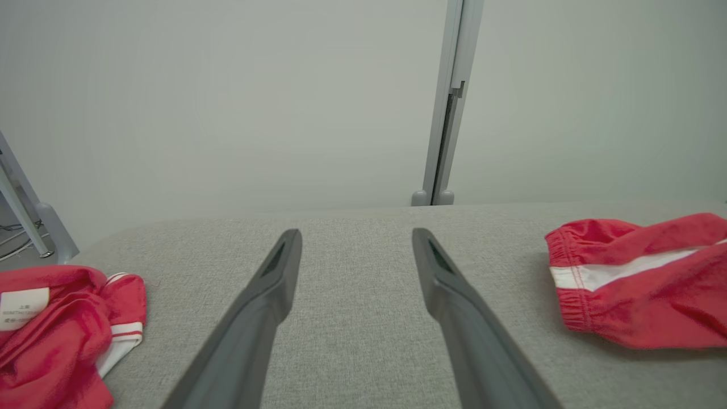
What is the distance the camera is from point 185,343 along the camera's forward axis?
206mm

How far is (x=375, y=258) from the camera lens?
11.57 inches

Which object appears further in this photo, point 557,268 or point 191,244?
point 191,244

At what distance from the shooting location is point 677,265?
183 mm

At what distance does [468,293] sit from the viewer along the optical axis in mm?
75

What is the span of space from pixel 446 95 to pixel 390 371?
0.610 m

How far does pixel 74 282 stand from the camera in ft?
0.689

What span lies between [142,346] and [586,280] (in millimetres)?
340

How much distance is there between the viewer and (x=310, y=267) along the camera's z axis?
0.281 metres

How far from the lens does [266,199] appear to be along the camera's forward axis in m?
0.720

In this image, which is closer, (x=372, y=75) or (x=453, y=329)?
(x=453, y=329)

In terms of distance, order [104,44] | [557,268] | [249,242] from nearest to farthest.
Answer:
[557,268], [249,242], [104,44]

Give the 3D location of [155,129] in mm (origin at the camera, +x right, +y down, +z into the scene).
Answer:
(-466, -195, 604)

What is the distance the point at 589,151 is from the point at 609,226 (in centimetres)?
64.8

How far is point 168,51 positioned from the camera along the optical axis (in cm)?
53.1

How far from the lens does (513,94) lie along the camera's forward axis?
635mm

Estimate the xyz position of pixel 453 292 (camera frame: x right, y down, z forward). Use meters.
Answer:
(0.024, 0.021, 0.076)

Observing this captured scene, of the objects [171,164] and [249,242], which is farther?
[171,164]

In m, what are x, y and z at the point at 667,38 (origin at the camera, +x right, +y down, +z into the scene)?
(0.692, -0.409, 0.587)

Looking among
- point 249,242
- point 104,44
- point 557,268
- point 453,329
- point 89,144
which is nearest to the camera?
point 453,329

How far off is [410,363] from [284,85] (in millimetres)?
585

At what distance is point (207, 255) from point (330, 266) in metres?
0.139

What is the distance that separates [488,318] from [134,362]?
0.247 metres
